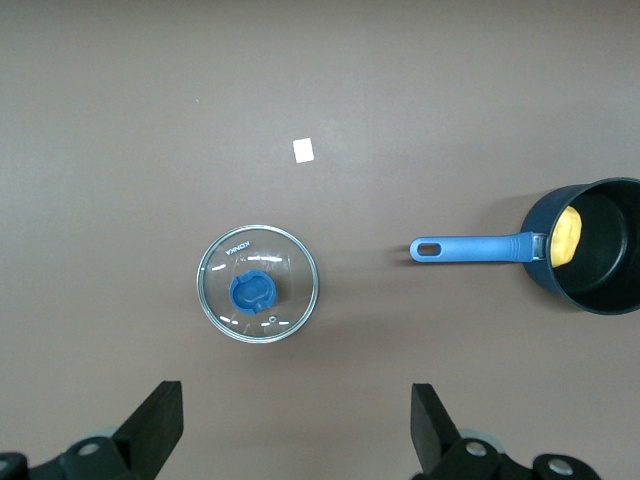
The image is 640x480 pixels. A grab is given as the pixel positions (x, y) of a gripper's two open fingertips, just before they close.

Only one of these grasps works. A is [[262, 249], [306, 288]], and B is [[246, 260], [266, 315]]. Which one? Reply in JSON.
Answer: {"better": "B", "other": "slips"}

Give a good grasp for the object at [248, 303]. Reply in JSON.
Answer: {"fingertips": [[233, 270], [279, 305]]}

